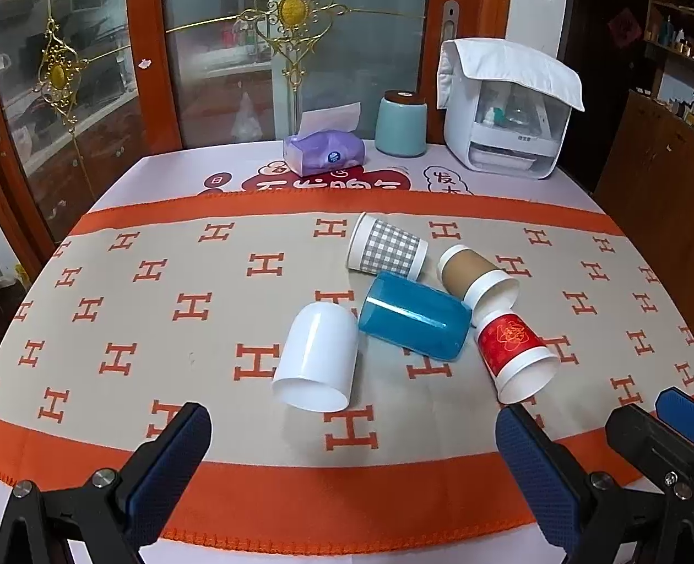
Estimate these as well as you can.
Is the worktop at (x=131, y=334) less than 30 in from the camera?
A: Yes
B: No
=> A
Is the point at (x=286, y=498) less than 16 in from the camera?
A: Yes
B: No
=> A
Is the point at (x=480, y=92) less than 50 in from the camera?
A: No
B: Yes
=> B
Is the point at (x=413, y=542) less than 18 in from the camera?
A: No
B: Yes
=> B
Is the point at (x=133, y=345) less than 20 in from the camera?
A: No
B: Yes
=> B
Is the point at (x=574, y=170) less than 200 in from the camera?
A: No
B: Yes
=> B
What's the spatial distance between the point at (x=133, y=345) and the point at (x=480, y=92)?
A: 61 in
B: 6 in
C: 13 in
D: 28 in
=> D
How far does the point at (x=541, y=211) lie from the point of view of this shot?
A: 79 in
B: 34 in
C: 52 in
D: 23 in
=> D
